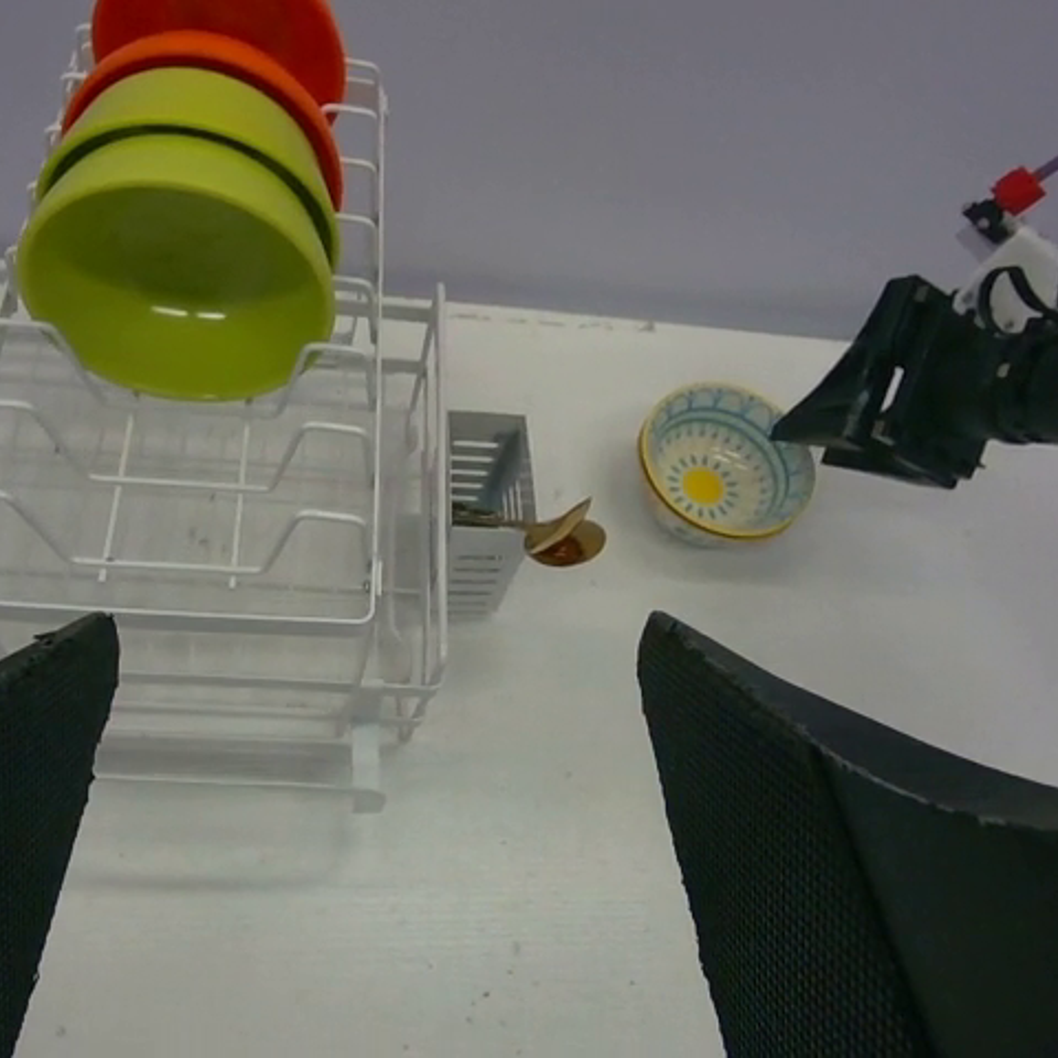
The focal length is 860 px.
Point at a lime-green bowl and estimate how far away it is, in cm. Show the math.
Location: (173, 258)
Endpoints: (73, 167), (289, 374)
Apparent span = sqrt((289 - 73)**2 + (374 - 167)**2) = 299 px
Real span ~ 10.5 cm
Depth = focal length * real span / apparent span = 860 * 10.5 / 299 = 30.2 cm
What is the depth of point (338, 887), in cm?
48.0
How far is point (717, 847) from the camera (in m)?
0.107
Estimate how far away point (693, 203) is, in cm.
65.7
